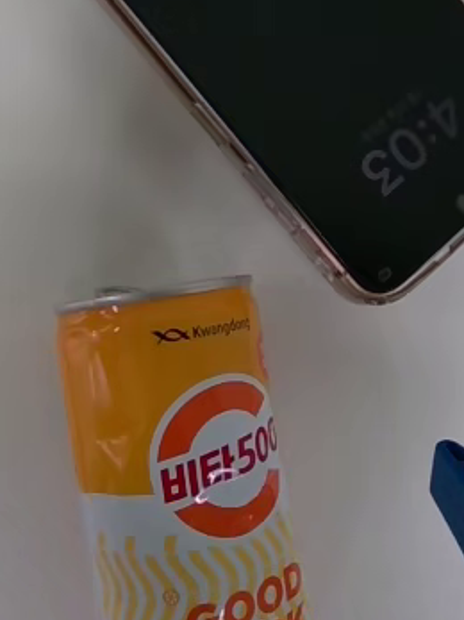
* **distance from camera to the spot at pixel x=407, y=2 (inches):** 7.3
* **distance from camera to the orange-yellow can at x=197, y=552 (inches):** 6.2
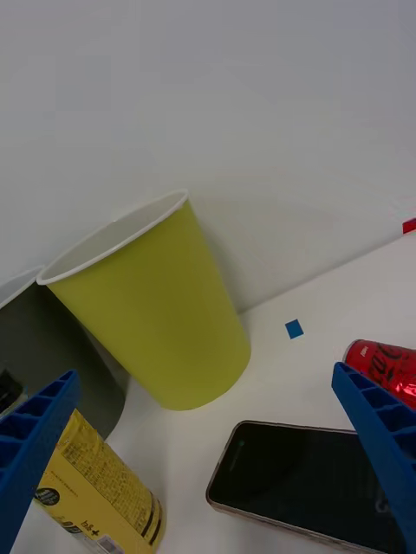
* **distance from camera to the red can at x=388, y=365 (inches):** 11.2
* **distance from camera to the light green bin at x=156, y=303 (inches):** 14.1
